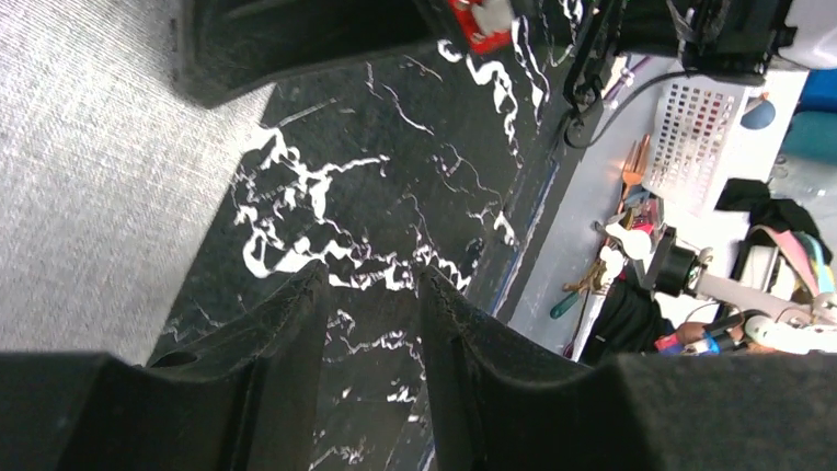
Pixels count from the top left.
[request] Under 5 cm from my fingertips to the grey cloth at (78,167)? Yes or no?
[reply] No
